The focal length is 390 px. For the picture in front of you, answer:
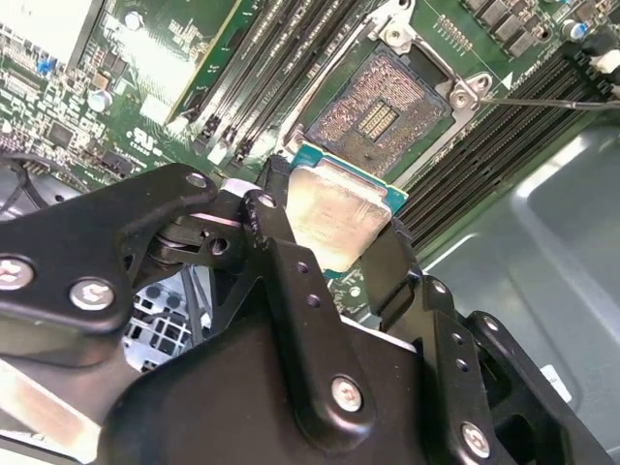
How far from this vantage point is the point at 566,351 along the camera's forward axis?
6.13 inches

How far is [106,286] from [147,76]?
162mm

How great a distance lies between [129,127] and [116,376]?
17.9 centimetres

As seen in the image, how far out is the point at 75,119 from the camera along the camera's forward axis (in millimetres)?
205

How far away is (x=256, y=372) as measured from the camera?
0.213 ft

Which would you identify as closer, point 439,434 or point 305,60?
point 439,434

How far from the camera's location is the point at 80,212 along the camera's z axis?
0.074 metres

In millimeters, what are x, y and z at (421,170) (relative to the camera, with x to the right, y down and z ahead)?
(65, -34, 218)

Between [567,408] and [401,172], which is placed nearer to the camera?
[567,408]

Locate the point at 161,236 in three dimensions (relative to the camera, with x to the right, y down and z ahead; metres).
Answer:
(-0.038, 0.002, 0.098)

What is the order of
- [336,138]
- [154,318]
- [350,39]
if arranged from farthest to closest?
[154,318] > [336,138] > [350,39]

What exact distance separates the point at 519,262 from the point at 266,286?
16.4 centimetres

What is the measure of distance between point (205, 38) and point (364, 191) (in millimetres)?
111

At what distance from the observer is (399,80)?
18.8 centimetres

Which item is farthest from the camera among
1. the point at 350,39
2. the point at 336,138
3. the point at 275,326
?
the point at 336,138

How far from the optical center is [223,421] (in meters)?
0.055

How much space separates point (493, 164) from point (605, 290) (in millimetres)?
87

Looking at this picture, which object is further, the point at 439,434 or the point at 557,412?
the point at 557,412

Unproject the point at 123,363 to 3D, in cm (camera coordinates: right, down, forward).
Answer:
(-3.0, 2.2, 6.2)

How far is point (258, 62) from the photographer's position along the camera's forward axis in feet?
0.605

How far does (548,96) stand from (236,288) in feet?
0.616

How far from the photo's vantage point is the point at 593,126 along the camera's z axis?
202 millimetres

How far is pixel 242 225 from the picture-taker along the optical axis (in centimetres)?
10.6
